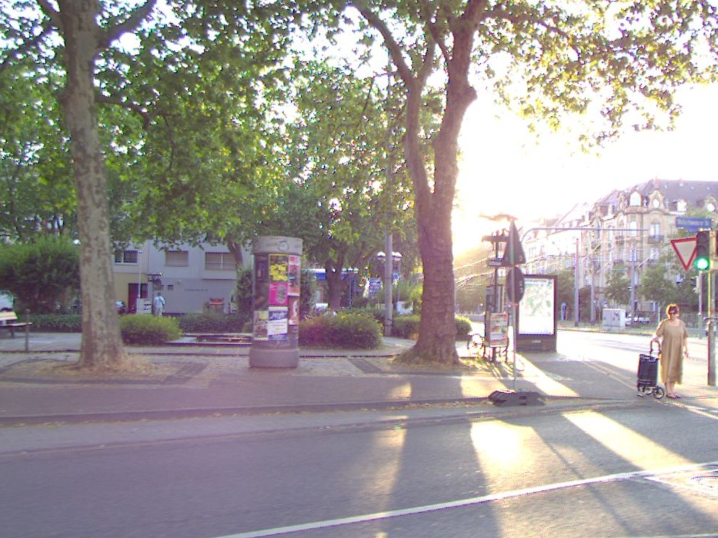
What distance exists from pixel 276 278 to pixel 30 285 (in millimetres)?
19496

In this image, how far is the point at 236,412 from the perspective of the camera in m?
10.7

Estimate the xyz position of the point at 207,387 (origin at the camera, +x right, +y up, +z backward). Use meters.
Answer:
(-2.45, -1.85, -12.19)

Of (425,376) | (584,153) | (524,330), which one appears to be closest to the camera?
(425,376)

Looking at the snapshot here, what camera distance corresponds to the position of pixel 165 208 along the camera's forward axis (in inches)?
914

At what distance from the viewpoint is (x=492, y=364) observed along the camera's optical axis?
17.7 meters

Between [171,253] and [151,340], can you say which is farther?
[171,253]

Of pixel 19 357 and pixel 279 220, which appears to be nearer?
pixel 19 357

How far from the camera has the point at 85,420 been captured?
9.72m

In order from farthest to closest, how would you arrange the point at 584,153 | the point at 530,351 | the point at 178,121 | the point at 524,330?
the point at 584,153 → the point at 524,330 → the point at 530,351 → the point at 178,121

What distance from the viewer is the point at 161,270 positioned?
258ft

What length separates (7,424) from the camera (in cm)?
961

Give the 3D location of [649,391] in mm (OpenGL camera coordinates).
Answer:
(5282, -2142, -13714)

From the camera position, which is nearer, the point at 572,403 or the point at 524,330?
the point at 572,403

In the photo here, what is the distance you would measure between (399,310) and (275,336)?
18.4 metres

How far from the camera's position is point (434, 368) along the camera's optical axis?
54.3 ft

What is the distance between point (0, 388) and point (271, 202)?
4696cm

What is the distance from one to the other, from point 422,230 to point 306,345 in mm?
5186

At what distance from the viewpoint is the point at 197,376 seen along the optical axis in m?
13.5

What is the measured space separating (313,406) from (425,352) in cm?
745

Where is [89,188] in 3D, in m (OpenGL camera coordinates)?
(-5.28, 1.51, -14.90)

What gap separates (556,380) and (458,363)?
3.61 metres

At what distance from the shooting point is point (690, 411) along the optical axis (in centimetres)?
1081
